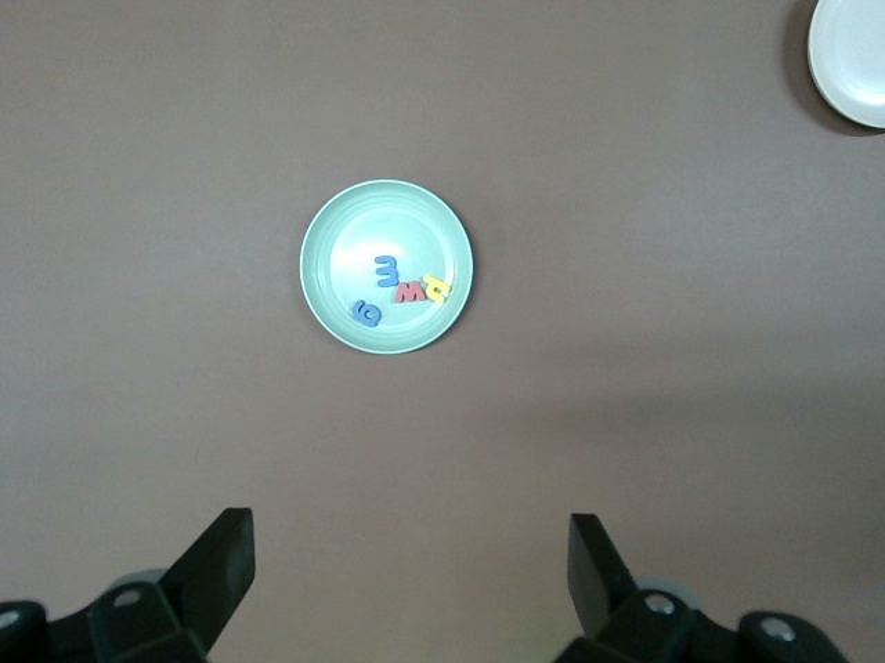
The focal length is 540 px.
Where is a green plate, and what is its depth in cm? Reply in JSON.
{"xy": [385, 231], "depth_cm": 63.3}
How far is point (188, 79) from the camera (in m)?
0.624
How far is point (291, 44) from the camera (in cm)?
61.8
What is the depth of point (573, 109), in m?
0.621
